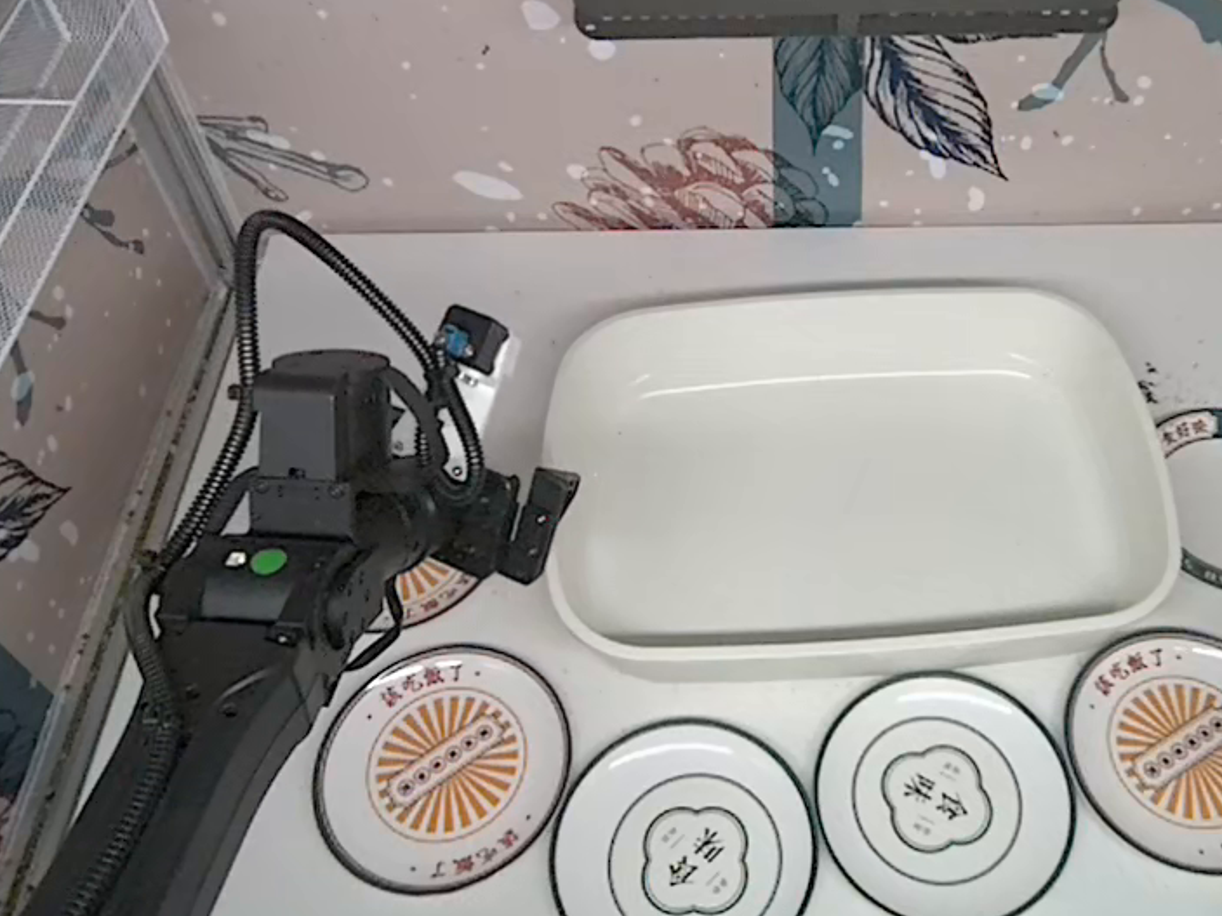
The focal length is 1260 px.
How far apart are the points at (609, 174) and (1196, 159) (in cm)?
56.7
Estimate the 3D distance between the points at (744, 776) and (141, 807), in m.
0.492
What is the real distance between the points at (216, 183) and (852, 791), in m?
0.825
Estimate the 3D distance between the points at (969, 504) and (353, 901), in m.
0.538
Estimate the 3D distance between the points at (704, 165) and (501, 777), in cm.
59.1
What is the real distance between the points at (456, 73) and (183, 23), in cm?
22.8
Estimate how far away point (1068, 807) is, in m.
0.866
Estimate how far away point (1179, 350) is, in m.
1.160
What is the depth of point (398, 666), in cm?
93.8
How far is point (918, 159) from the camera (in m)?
1.212
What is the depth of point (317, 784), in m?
0.883
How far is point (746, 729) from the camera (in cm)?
90.9
